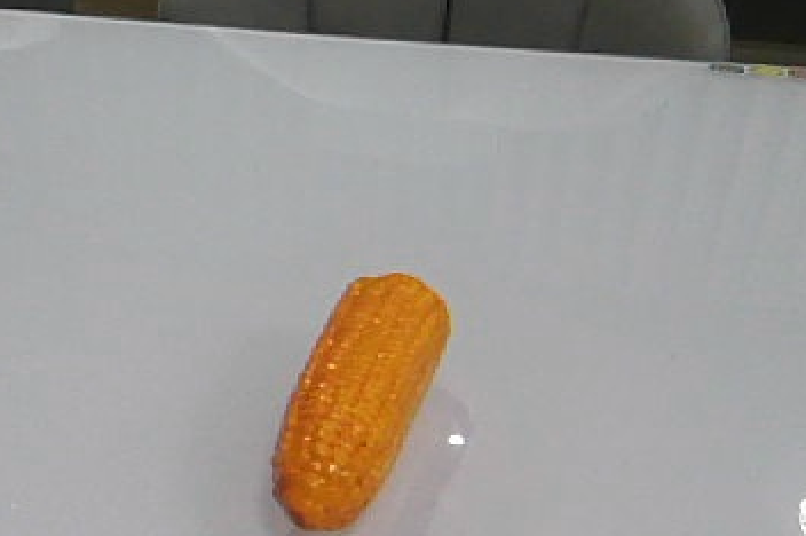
**Question:** How broad is the corn?
**Answer:** Maybe 4.2 cm.

